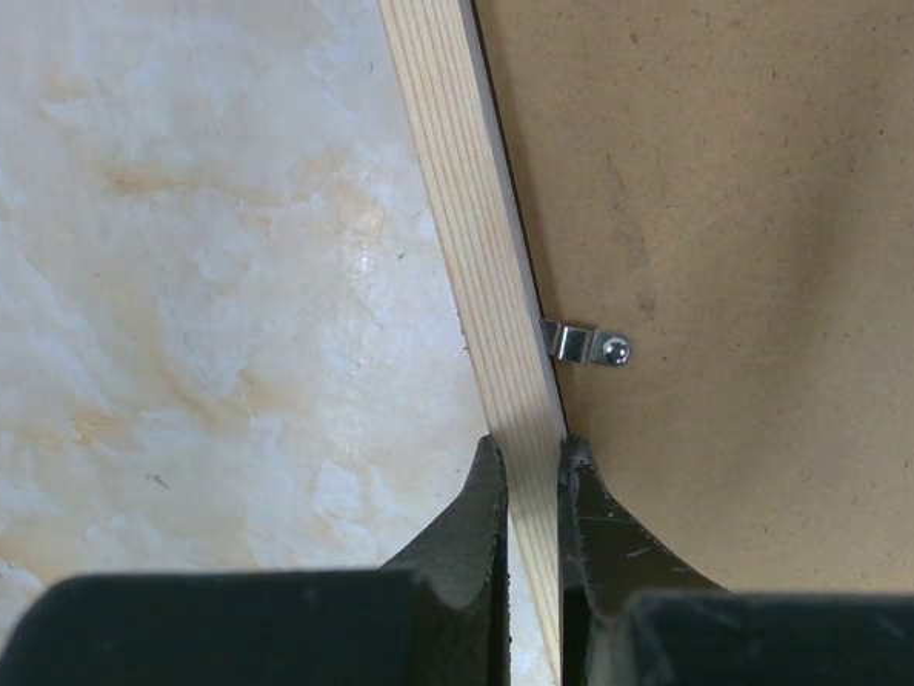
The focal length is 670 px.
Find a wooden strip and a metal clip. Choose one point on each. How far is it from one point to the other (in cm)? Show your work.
Wooden strip: pixel (483, 211), depth: about 14.7 cm
Metal clip: pixel (573, 345), depth: about 15.4 cm
Gap in the image plane: about 3.5 cm
Depth gap = 15.4 - 14.7 = 0.7 cm
Distance = sqrt(gap in the image plane^2 + depth gap^2) = sqrt(3.5^2 + 0.7^2) = 3.6 cm
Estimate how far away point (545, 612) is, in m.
0.18
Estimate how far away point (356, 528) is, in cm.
18.4
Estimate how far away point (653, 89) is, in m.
0.14
